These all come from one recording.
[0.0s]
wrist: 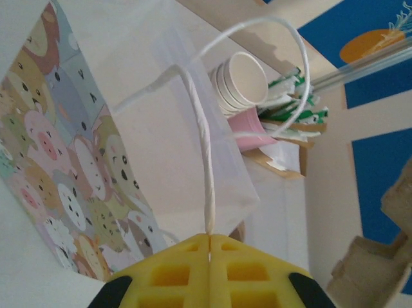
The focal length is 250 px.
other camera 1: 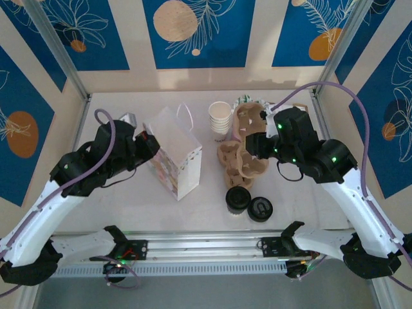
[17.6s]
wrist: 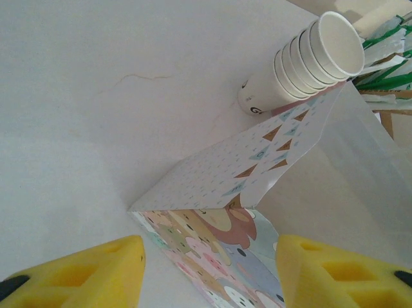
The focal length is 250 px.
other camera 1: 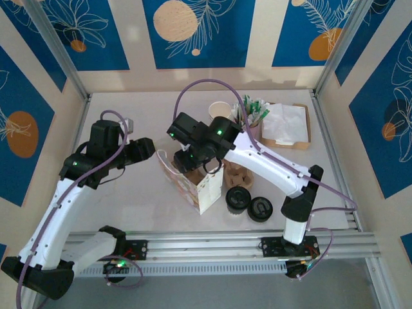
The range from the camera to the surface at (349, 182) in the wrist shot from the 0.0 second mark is 75.8 cm.
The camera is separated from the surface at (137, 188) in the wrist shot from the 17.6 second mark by 34.4 cm.
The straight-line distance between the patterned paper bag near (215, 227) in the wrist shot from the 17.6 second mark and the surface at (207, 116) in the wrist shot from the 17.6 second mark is 29.9 cm.
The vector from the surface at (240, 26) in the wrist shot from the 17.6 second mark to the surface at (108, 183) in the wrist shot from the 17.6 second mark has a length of 40.2 cm.
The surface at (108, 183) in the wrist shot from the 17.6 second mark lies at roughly 32.8 cm from the camera.
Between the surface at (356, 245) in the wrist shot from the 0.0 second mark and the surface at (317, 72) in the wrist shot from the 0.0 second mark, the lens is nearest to the surface at (356, 245) in the wrist shot from the 0.0 second mark.
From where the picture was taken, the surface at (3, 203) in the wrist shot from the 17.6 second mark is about 27.2 cm away.
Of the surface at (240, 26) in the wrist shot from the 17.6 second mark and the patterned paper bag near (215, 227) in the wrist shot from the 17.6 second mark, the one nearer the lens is the patterned paper bag near (215, 227) in the wrist shot from the 17.6 second mark.
